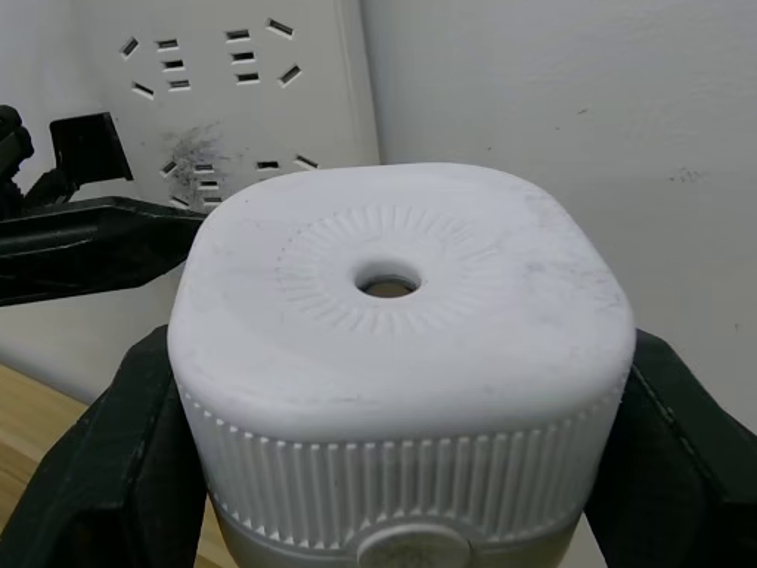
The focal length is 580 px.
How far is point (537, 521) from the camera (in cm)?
6.6
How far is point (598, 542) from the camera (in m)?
0.077
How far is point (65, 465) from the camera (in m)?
0.062
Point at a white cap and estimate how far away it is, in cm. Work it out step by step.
Pixel: (400, 449)
Endpoints: (180, 388), (620, 388)
Apparent size = 620 - 180 = 440 px
Actual size ≈ 4.9 cm
Depth = focal length · actual size / apparent size = 580 · 4.9 / 440 = 6.5 cm
